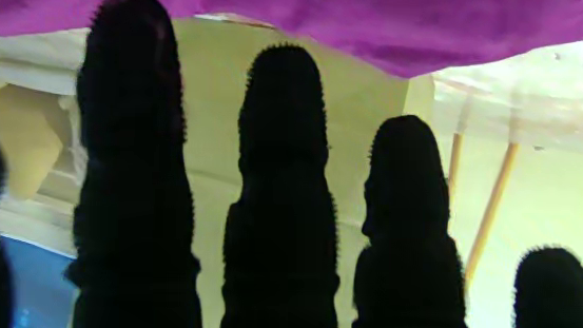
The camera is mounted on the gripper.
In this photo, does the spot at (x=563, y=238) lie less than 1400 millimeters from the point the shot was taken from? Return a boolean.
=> true
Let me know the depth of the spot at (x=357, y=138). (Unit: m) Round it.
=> ~0.36 meters
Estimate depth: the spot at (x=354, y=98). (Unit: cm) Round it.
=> ~36 centimeters
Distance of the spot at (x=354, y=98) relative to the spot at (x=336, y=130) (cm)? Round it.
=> ~2 centimeters
